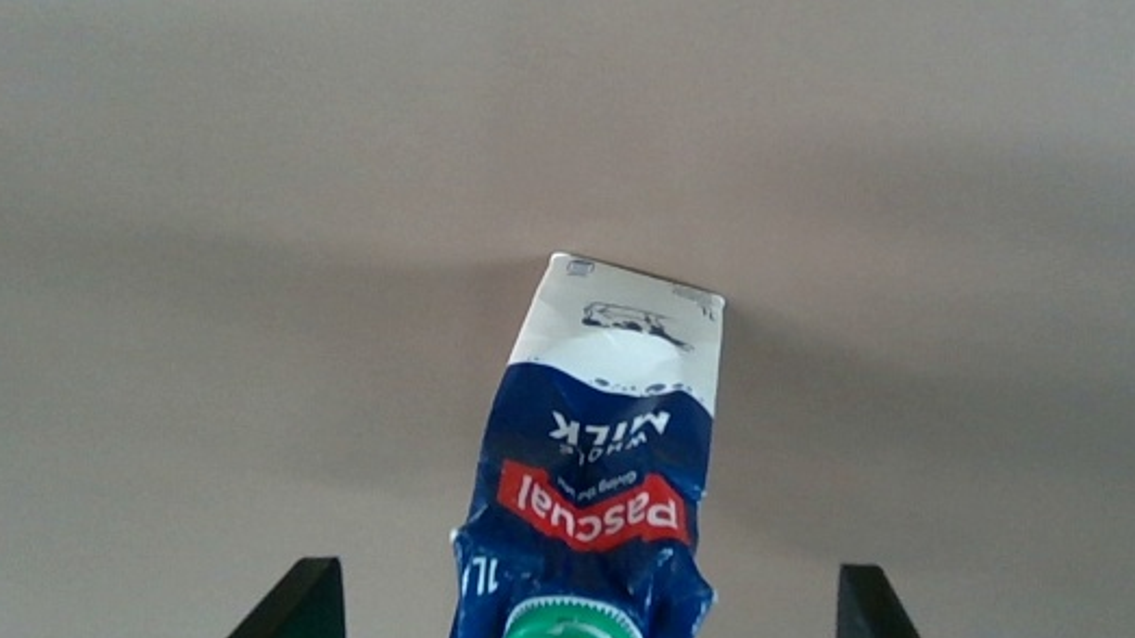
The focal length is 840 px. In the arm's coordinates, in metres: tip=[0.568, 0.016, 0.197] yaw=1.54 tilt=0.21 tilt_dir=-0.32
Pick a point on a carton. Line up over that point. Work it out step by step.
Carton: pixel (597, 471)
Spot straight below the gripper: (637, 353)
Offset right in the picture ≈ -0.008 m
Offset up in the picture ≈ -0.009 m
Picture right, in the arm's axes = (cos(yaw), sin(yaw)) = (cos(1.54), sin(1.54)) = (0.031, 1.000)
Picture up, in the arm's axes = (-sin(yaw), cos(yaw)) = (-1.000, 0.031)
Move = offset right * picture right + offset up * picture up = -0.008 * (0.031, 1.000) + (-0.009) * (-1.000, 0.031) = (0.009, -0.008) m
Target = tip + move = (0.568, 0.016) + (0.009, -0.008) = (0.577, 0.008) m
Length of the move = sqrt(0.009^2 + (-0.008)^2) = 0.012 m
Already lined up (within 0.02 m)? 0.012 < 0.02, so yes
